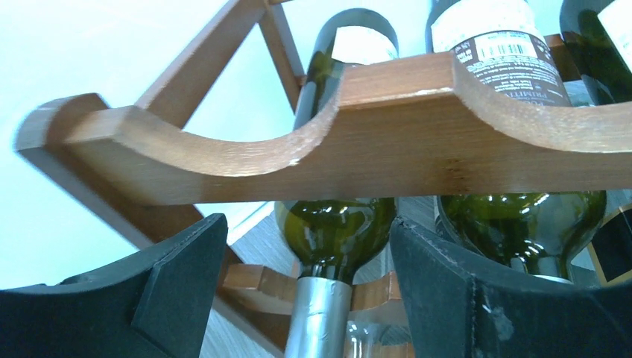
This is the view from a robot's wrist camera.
Compared with the wine rack seen at (463, 141), which side is the wine bottle seen at (595, 26) on in the image, left or right?
Answer:
right
Looking from the wine bottle seen at (595, 26) in the image, is the wine rack seen at (463, 141) up or down?
Answer:
down
Is the wine bottle seen at (595, 26) supposed to come closer to the camera or go farther from the camera to get to the wine rack seen at (463, 141)?
Answer:
closer
